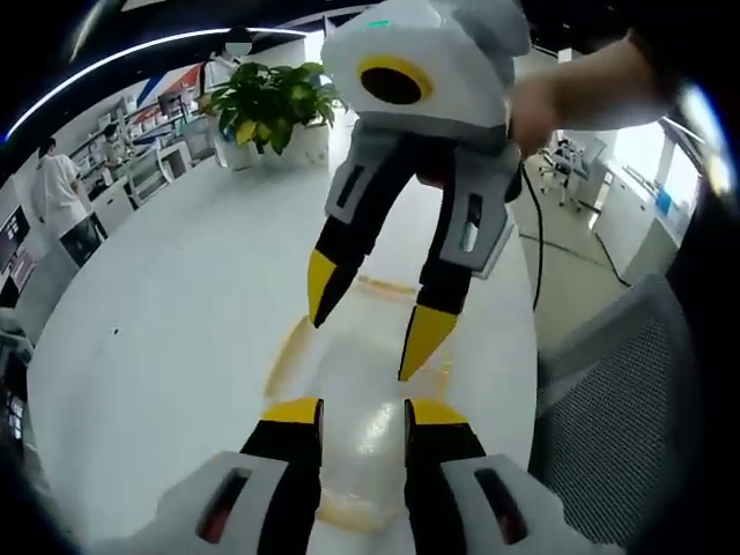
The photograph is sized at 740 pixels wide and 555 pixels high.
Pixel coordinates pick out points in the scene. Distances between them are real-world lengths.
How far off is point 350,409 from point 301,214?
34.5cm

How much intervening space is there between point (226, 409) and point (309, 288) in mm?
170

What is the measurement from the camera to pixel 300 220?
410mm

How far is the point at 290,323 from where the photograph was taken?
0.880 ft

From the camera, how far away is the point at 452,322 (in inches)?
4.38

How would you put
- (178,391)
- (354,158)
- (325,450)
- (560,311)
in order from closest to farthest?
(354,158), (325,450), (178,391), (560,311)

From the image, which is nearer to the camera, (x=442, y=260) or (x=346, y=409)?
(x=442, y=260)

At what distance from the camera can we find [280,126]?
45.1 cm

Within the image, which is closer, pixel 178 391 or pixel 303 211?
pixel 178 391

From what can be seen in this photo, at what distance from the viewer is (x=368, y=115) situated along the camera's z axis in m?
0.10

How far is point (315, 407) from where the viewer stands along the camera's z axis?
9.7 cm

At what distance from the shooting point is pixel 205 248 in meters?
0.38

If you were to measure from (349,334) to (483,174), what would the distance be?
8.06 inches

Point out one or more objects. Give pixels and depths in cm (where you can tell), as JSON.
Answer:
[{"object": "shelves", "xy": [146, 123]}, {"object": "grey mesh chair", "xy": [630, 394]}, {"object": "potted plant", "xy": [273, 103], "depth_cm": 41.1}, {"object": "white table", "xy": [174, 337], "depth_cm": 25.0}, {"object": "clear plastic food container", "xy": [361, 399]}]

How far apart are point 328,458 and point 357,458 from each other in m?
0.03

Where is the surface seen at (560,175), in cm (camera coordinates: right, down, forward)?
(305.4, -175.8, 267.9)

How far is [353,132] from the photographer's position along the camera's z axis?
0.12 m

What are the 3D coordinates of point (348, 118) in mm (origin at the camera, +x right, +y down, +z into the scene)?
(-107, -951, 1155)
